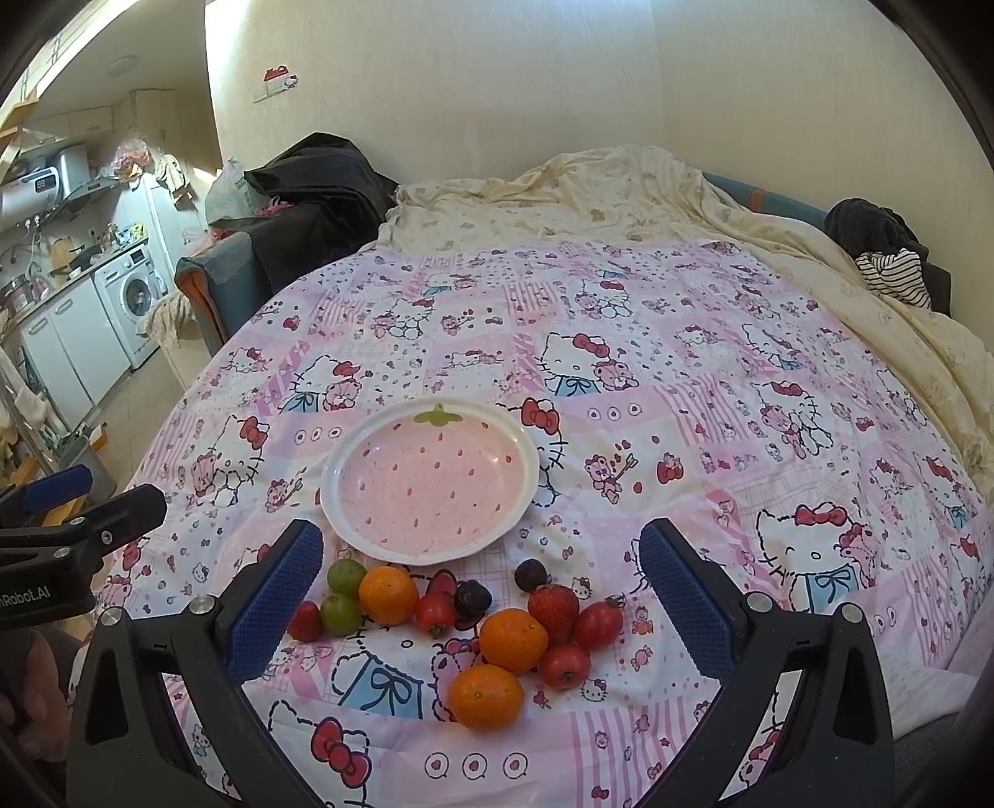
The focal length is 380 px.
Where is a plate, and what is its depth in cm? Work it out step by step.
Position in the image: (429, 481)
Endpoints: (323, 509), (536, 452)
Size in pixels = √((536 - 323)² + (509 - 452)²) = 220 px
Actual size ≈ 19.6 cm
Depth = focal length × actual size / size in pixels = 380 × 19.6 / 220 = 33.9 cm
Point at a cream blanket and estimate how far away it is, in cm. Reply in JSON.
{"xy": [619, 194], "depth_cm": 117.2}
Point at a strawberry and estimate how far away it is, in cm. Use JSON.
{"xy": [553, 604], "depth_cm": 22.3}
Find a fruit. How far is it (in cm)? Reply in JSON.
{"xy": [484, 697], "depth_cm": 16.7}
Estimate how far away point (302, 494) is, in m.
0.340
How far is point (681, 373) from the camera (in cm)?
41.1
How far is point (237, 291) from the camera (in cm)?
55.6
